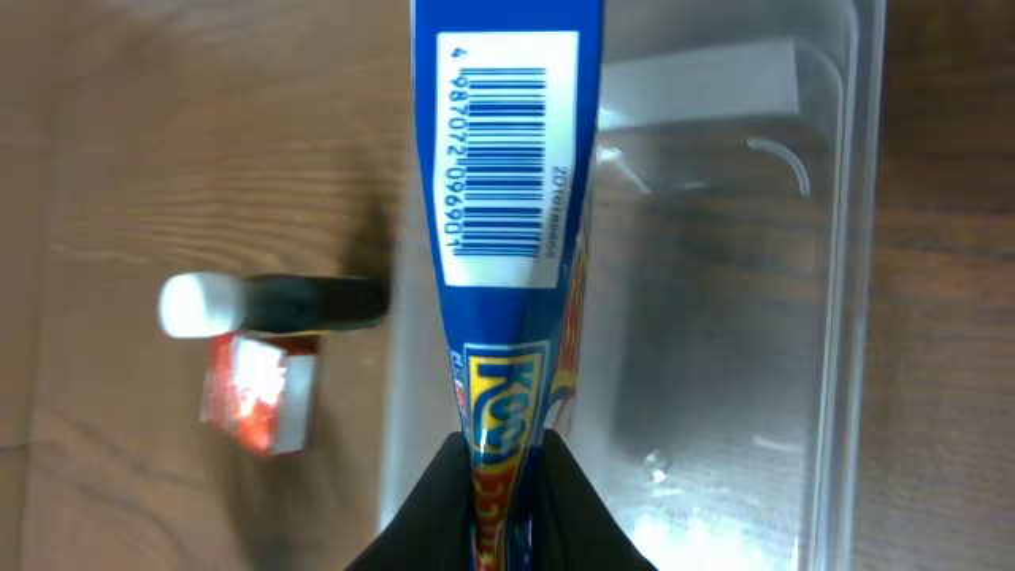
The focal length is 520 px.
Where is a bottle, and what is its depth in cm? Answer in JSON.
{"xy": [213, 303], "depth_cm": 23.4}
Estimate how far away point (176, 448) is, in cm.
45.3
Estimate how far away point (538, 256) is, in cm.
6.8
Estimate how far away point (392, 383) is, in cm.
31.4
